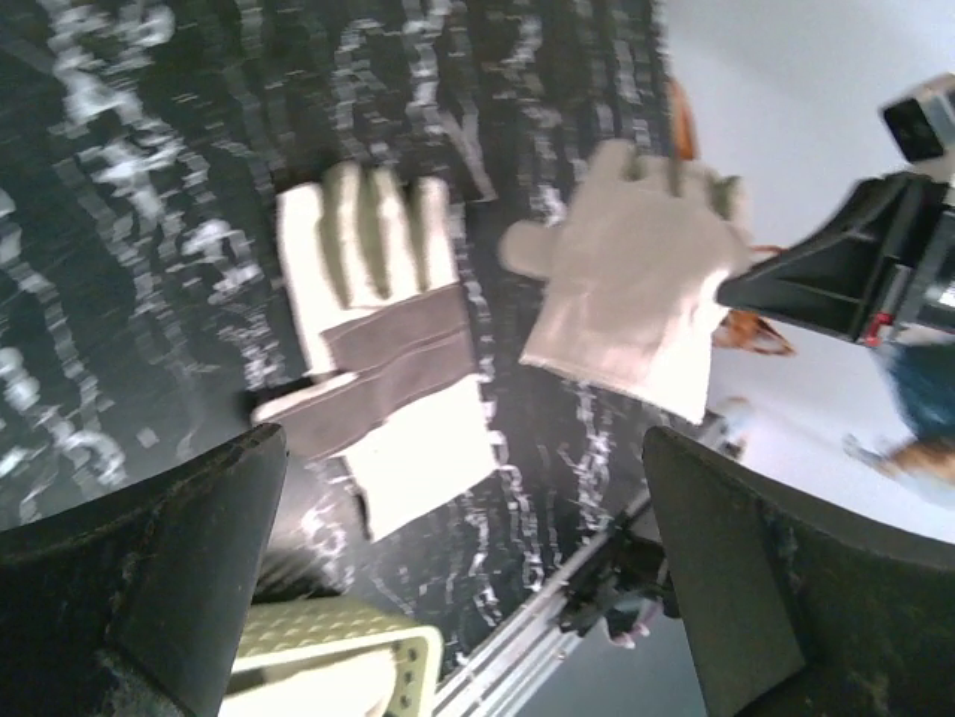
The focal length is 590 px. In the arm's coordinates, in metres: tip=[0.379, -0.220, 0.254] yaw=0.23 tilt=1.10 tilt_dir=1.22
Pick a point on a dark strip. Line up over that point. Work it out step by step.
Dark strip: at (366, 344)
Going straight down, the gripper lands at: (147, 387)
Gap right in the picture ≈ 0.132 m
Gap up in the picture ≈ 0.025 m
Picture right, in the arm's axes = (cos(yaw), sin(yaw)) = (cos(0.23), sin(0.23)) = (0.974, 0.228)
Picture up, in the arm's axes = (-sin(yaw), cos(yaw)) = (-0.228, 0.974)
Move = gap right · picture right + gap up · picture up = 0.132 · (0.974, 0.228) + 0.025 · (-0.228, 0.974) = (0.123, 0.054) m
Target = tip + move = (0.379, -0.220) + (0.123, 0.054) = (0.502, -0.166) m
Distance to move = √(0.123² + 0.054²) = 0.134 m
Lined up before moving (within 0.02 m)? 0.134 ≥ 0.02, so no
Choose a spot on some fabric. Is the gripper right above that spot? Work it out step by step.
Fabric: at (393, 402)
Going straight down, the gripper lands at: (147, 387)
Gap right in the picture ≈ 0.162 m
Gap up in the picture ≈ -0.017 m
Picture right, in the arm's axes = (cos(yaw), sin(yaw)) = (cos(0.23), sin(0.23)) = (0.974, 0.228)
Picture up, in the arm's axes = (-sin(yaw), cos(yaw)) = (-0.228, 0.974)
Move = gap right · picture right + gap up · picture up = 0.162 · (0.974, 0.228) + (-0.017) · (-0.228, 0.974) = (0.162, 0.020) m
Target = tip + move = (0.379, -0.220) + (0.162, 0.020) = (0.541, -0.200) m
Distance to move = √(0.162² + 0.020²) = 0.163 m
Lined up (within 0.02 m)? 0.163 ≥ 0.02, so no
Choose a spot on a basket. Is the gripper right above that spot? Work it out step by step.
Basket: at (284, 634)
Going straight down, the gripper lands at: (147, 387)
Gap right in the picture ≈ 0.052 m
Gap up in the picture ≈ -0.136 m
Picture right, in the arm's axes = (cos(yaw), sin(yaw)) = (cos(0.23), sin(0.23)) = (0.974, 0.228)
Picture up, in the arm's axes = (-sin(yaw), cos(yaw)) = (-0.228, 0.974)
Move = gap right · picture right + gap up · picture up = 0.052 · (0.974, 0.228) + (-0.136) · (-0.228, 0.974) = (0.082, -0.121) m
Target = tip + move = (0.379, -0.220) + (0.082, -0.121) = (0.461, -0.341) m
Distance to move = √(0.082² + (-0.121)²) = 0.146 m
Lined up (within 0.02 m)? 0.146 ≥ 0.02, so no
